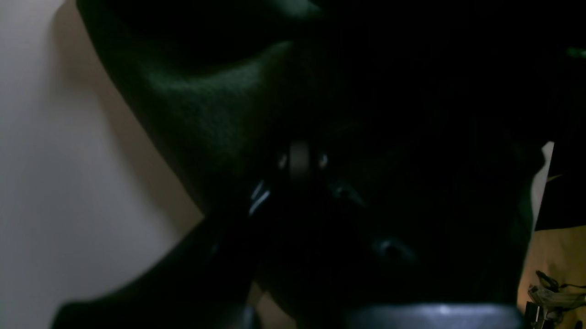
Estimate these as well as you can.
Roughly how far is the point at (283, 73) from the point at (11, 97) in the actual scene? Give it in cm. 10.0cm
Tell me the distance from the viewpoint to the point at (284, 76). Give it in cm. 11.6cm
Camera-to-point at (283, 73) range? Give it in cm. 11.6cm
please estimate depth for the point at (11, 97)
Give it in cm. 8.4cm
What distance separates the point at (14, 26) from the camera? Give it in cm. 8.7cm
